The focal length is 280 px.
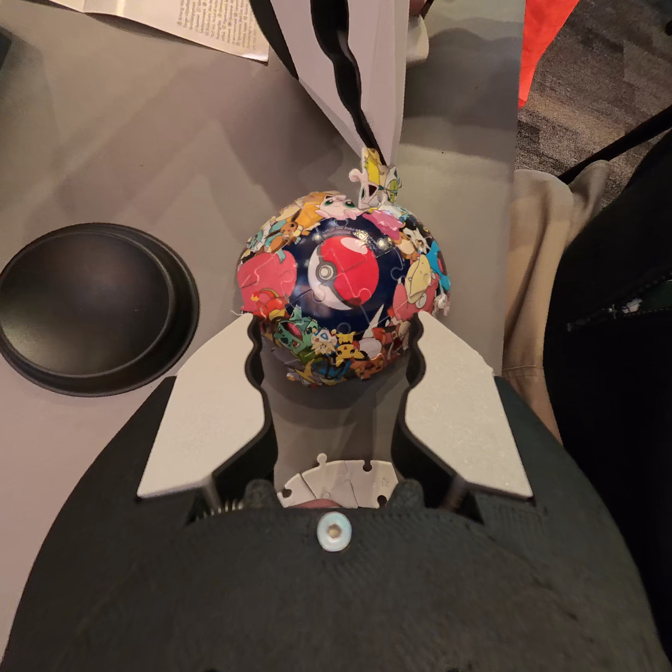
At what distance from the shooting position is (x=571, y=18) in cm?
137.4

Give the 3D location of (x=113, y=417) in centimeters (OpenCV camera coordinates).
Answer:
(-11.3, 4.1, 14.3)

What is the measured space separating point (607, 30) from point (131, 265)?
8.108 feet

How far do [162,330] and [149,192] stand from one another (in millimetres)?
83

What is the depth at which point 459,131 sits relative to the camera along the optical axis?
0.22m

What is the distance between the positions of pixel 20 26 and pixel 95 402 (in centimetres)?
21.1

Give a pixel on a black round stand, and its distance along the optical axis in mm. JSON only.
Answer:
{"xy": [87, 309], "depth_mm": 135}

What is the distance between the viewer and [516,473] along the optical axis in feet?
0.20

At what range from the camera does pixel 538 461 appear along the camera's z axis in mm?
64

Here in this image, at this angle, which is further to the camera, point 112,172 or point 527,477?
point 112,172

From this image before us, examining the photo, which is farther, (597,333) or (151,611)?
(597,333)

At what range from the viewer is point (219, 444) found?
6.8cm

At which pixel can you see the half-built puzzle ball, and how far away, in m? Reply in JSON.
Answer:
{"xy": [342, 283], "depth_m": 0.127}

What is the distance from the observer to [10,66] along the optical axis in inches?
5.96

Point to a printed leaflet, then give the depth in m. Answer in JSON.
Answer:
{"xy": [203, 25], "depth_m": 0.179}

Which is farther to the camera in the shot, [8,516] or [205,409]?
[8,516]

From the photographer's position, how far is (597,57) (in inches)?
54.32

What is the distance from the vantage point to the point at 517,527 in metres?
0.05

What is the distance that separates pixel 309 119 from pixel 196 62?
2.97 inches

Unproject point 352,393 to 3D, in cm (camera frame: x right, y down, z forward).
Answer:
(1.0, 3.5, 17.3)
